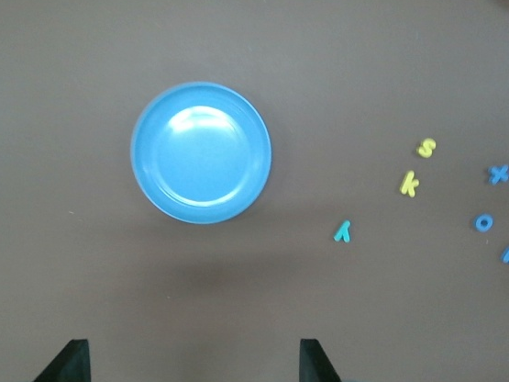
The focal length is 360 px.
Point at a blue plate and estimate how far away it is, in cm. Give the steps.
Location: (200, 152)
Endpoints: (131, 153), (271, 153)
Apparent span = 271 - 131 = 140 px
True span ~ 19.8 cm
Depth = focal length * true span / apparent span = 360 * 19.8 / 140 = 50.9 cm
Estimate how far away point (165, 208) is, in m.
0.524
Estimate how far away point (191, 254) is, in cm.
55.7
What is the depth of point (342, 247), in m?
0.551
